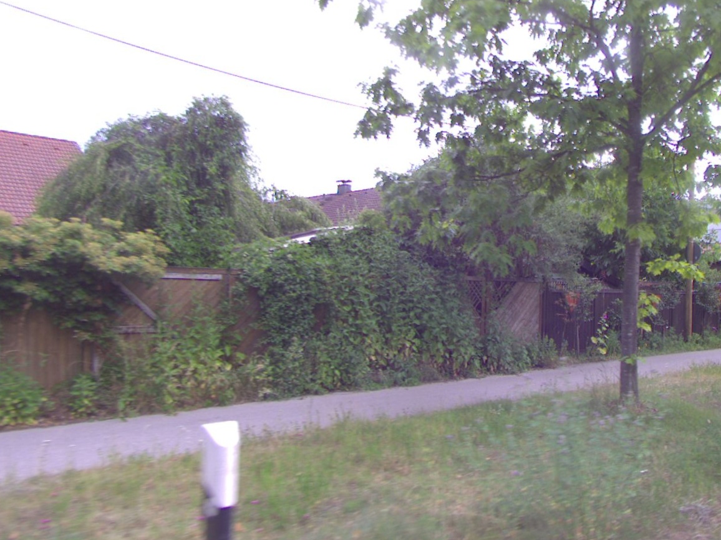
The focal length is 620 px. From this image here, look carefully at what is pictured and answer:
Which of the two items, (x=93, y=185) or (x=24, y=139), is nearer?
(x=93, y=185)

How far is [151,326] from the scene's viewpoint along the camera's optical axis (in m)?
9.39

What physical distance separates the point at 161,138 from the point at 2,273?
4.86 meters

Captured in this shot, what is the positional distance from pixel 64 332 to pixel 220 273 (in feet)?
7.49

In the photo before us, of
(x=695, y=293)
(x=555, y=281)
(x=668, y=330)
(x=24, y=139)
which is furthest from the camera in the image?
(x=24, y=139)

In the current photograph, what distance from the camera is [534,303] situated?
45.8ft

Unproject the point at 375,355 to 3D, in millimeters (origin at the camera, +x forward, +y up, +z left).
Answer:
(11325, -1510, -290)

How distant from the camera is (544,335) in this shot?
14.0 metres

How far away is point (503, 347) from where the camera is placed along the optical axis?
39.9 feet

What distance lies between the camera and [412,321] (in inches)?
472

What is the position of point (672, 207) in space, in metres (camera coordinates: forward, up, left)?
(17.33, 1.82, -9.23)

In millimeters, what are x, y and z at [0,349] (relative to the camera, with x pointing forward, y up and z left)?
(8527, -983, 4501)

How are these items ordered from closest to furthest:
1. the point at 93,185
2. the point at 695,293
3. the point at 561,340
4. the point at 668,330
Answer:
1. the point at 93,185
2. the point at 561,340
3. the point at 668,330
4. the point at 695,293

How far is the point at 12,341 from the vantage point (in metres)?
8.61

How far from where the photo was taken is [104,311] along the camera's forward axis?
918cm

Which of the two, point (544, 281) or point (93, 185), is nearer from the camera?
point (93, 185)

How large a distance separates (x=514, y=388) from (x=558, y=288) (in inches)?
215

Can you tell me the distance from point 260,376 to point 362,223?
12.3ft

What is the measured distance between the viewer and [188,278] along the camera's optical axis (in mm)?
9855

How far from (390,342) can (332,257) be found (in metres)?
1.81

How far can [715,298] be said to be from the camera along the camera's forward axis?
17.7m

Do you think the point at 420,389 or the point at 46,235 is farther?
the point at 420,389

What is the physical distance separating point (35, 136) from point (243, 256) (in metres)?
24.8
